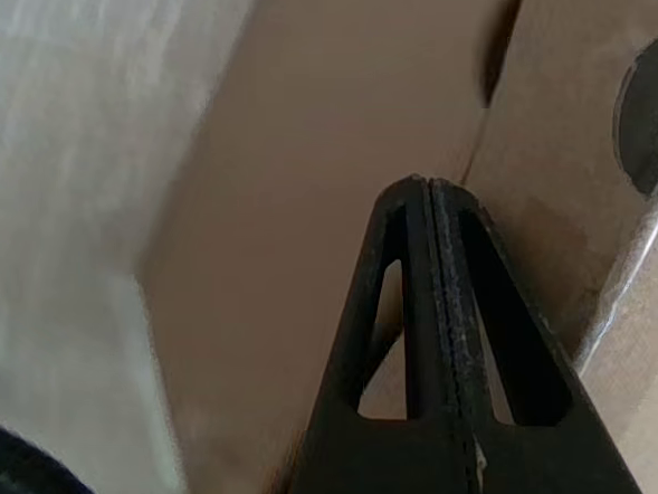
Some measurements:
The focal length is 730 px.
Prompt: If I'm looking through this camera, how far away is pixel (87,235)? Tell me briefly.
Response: The scene depth at pixel (87,235) is 271 millimeters.

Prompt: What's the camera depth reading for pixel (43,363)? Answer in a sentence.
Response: Seen from the camera, pixel (43,363) lies at a depth of 301 millimeters.

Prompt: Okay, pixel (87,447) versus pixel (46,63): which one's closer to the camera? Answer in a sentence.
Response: Between pixel (87,447) and pixel (46,63), the lens is nearest to pixel (46,63).

